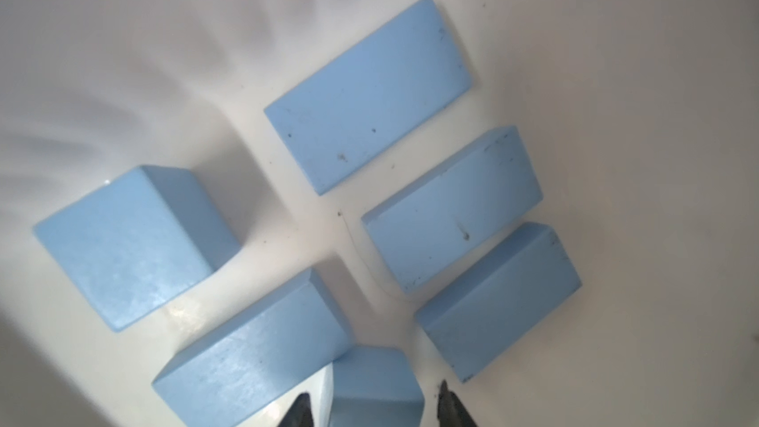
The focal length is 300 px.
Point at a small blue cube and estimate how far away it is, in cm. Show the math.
Pixel: (373, 425)
Edges: (330, 410), (420, 421)
Apparent span = sqrt((420 - 330)^2 + (421 - 410)^2) = 91 px
Physical span ≈ 2.8 cm
Depth = focal length * physical span / apparent span = 300 * 2.8 / 91 = 9.2 cm
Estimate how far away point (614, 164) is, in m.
0.130
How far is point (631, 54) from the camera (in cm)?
12.2
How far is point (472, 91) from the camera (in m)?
0.109
